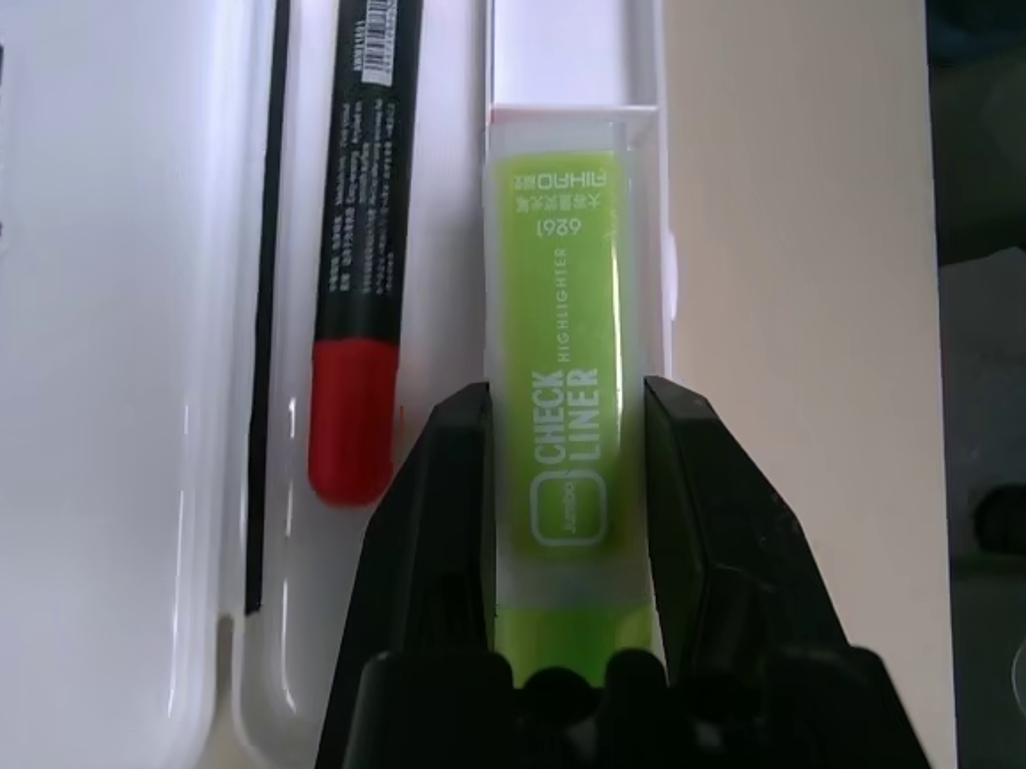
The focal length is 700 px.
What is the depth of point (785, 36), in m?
0.167
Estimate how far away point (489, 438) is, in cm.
10.6
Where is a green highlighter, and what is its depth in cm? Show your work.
Location: (562, 325)
Endpoints: (495, 403), (643, 399)
Size in the image = sqrt((643 - 495)^2 + (403 - 399)^2) = 148 px
Actual size ≈ 2.3 cm
Distance from the camera = focal length * actual size / size in the image = 700 * 2.3 / 148 = 10.9 cm
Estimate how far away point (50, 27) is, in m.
0.113
